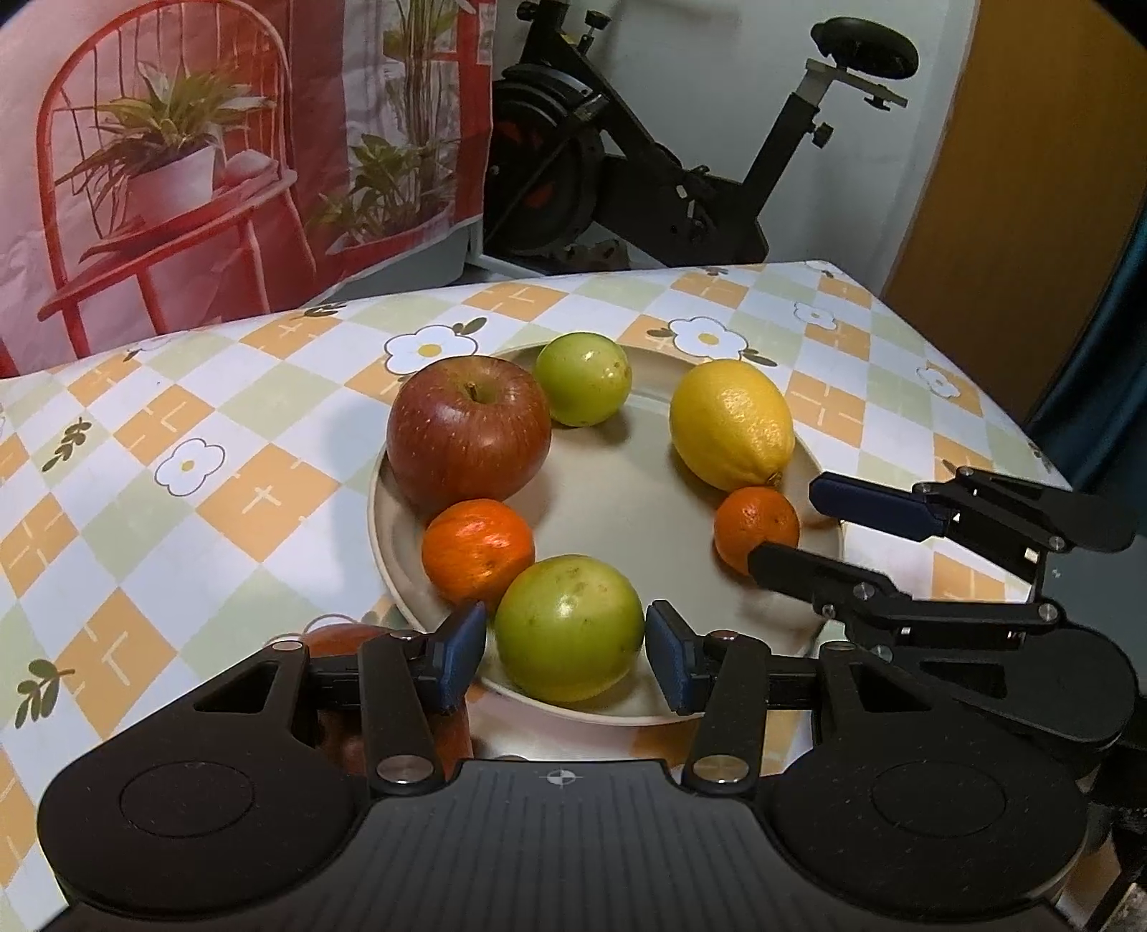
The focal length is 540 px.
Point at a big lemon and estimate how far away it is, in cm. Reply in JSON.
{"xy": [730, 422], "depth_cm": 21.1}
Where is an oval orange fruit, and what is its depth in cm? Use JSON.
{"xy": [754, 515], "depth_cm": 20.1}
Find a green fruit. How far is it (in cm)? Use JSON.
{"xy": [571, 619], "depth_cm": 15.0}
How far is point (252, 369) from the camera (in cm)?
28.8
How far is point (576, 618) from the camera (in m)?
0.150
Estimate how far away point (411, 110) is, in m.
0.796
